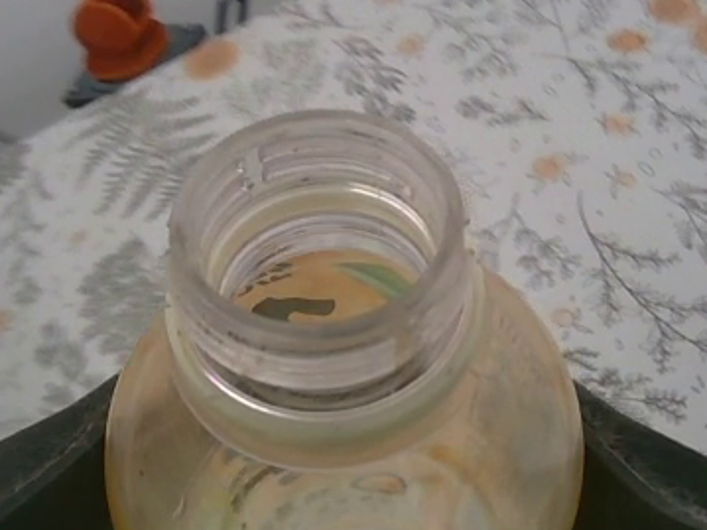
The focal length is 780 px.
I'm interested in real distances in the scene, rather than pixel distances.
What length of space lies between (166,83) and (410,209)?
1.573 feet

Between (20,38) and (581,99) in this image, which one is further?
(20,38)

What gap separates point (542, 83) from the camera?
45.9 centimetres

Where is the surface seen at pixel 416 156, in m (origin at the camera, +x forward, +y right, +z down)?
(0.094, 0.008, -0.013)

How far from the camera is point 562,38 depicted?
18.77 inches

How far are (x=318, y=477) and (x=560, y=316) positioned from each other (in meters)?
0.296

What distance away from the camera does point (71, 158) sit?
1.702ft

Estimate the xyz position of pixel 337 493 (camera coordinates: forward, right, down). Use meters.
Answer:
(0.093, -0.002, 0.028)

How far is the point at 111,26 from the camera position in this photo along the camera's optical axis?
1.926 feet

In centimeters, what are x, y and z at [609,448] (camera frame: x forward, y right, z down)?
(9.6, 3.2, 2.3)

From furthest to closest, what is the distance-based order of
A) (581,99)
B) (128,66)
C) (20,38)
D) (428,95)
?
(128,66) > (20,38) > (428,95) > (581,99)

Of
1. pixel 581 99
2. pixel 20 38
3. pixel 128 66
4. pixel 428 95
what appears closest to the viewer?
pixel 581 99

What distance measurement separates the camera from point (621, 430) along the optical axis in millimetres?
102

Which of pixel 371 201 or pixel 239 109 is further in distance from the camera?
pixel 239 109

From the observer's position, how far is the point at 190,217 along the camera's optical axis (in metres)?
0.094

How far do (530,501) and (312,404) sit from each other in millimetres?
32

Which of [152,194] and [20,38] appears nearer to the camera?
[152,194]

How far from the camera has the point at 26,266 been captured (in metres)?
0.471

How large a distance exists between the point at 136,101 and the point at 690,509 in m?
0.516

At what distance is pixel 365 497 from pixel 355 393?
1.7 cm

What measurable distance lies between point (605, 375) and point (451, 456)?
0.274 metres

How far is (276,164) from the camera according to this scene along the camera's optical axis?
9.9 cm

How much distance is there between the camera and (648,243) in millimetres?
381
